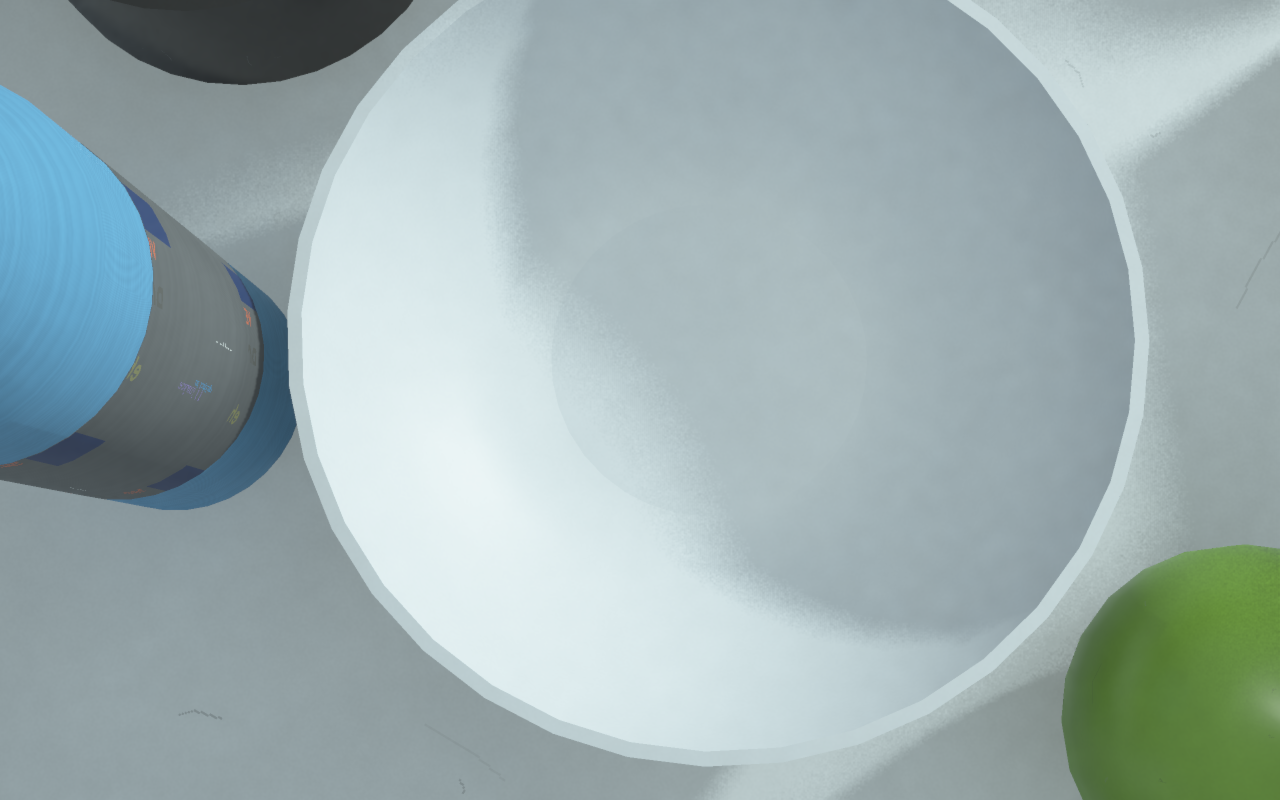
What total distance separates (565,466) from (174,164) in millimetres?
122

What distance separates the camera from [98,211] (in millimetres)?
233

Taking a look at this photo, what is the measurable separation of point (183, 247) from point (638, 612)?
0.430 feet

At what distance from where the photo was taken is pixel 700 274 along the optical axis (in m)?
0.369

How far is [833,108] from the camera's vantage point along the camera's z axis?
1.189 feet

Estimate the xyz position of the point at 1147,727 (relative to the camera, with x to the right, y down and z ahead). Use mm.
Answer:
(99, 64, 301)

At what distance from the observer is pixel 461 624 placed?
1.072ft

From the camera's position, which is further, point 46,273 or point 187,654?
point 187,654

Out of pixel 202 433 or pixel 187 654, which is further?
pixel 187 654

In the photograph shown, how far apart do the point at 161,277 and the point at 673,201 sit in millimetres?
145

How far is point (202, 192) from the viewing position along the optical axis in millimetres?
376

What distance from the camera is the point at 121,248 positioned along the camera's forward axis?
24.1 cm

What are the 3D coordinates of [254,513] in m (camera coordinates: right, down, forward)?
(-0.091, 0.027, 0.366)

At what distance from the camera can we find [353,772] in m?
0.358

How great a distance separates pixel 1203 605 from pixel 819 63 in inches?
5.80

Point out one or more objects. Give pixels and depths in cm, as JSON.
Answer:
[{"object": "bowl", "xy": [718, 361], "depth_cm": 36.6}]

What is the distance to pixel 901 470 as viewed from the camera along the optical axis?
1.181 ft

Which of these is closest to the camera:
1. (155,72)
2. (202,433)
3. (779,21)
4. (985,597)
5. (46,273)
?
(46,273)
